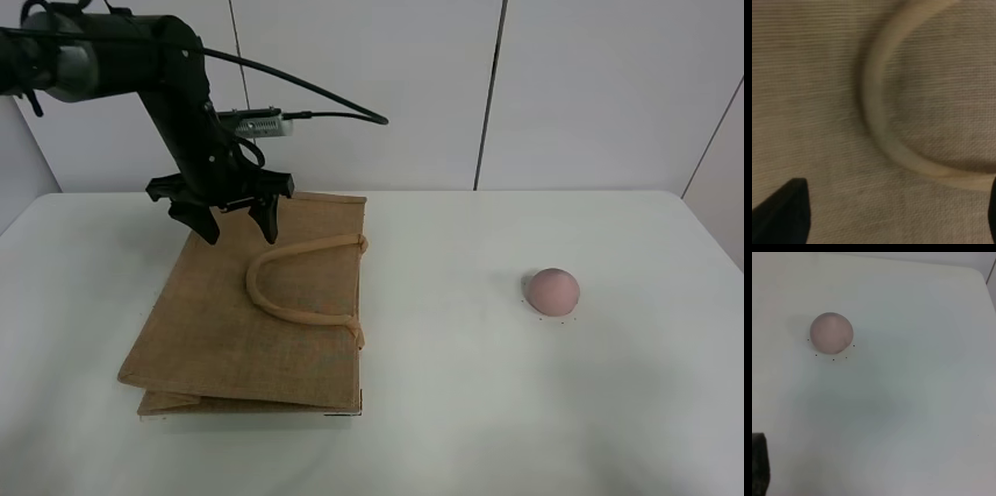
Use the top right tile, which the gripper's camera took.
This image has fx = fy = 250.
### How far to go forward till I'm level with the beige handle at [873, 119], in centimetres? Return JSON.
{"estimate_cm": 5.5}

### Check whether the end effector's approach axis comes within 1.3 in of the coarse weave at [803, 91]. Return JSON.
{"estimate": false}

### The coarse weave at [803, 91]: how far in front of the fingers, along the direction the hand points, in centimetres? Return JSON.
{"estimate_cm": 5.7}

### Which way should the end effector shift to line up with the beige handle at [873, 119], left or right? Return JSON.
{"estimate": "left"}

